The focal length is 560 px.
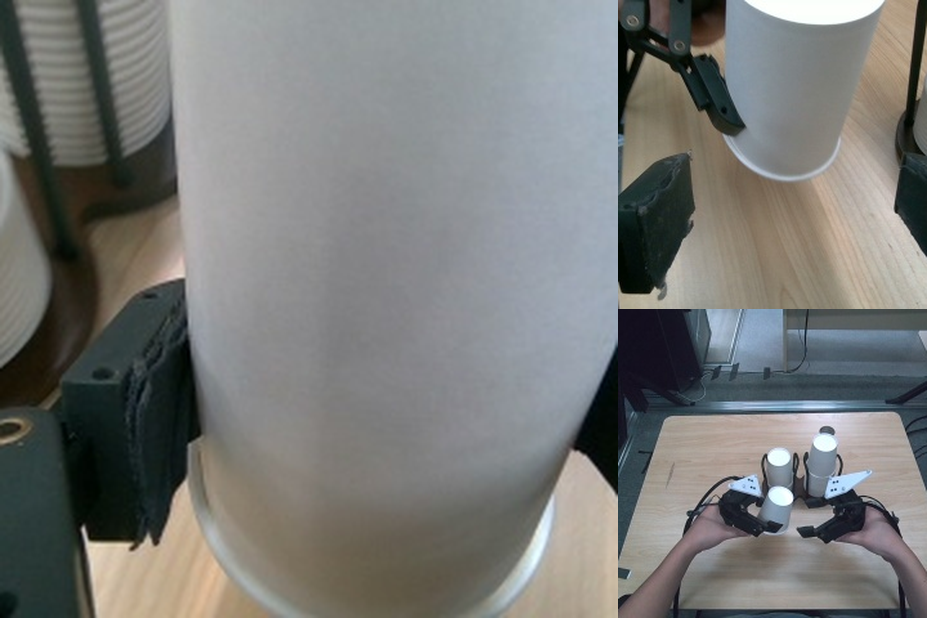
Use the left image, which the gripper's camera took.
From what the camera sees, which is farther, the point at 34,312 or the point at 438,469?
the point at 34,312

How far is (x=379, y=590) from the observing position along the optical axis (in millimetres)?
82

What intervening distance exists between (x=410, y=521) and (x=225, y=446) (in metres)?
0.027

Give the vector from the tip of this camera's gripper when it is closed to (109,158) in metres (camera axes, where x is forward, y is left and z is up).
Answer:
(0.091, 0.084, 0.062)

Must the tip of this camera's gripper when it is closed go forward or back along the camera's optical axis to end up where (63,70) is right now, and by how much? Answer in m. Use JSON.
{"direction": "forward", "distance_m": 0.069}

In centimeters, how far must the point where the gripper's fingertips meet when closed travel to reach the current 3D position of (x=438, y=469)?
4.8

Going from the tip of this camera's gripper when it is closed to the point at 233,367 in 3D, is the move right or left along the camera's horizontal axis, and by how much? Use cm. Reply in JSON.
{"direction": "left", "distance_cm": 2.1}

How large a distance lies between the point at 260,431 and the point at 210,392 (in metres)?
0.010

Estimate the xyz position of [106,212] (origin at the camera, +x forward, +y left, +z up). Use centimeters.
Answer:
(21.9, 7.9, 3.8)

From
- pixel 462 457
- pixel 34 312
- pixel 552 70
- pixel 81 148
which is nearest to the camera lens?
pixel 552 70

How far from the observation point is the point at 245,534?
86 millimetres

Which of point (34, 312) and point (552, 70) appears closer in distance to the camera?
point (552, 70)

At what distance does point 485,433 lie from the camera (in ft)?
0.209

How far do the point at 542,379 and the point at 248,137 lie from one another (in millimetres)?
40

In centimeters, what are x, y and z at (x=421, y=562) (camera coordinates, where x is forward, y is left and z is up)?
(7.8, -1.6, -3.6)

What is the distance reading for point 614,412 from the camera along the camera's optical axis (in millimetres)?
81

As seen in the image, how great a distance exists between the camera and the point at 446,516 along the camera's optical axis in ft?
0.235

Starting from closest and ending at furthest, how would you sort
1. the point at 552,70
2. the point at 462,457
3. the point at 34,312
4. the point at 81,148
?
the point at 552,70
the point at 462,457
the point at 34,312
the point at 81,148

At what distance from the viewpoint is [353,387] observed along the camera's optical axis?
0.201 feet

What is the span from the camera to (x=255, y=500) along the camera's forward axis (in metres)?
0.080

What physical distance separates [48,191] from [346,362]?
0.469 feet

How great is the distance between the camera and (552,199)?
49mm

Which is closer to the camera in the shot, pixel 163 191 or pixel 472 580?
pixel 472 580

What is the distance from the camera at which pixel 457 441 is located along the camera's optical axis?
6.4cm

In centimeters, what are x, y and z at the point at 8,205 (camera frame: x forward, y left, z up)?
(14.8, 7.9, 2.8)

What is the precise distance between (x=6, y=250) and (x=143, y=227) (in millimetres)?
77

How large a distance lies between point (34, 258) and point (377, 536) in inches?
5.74
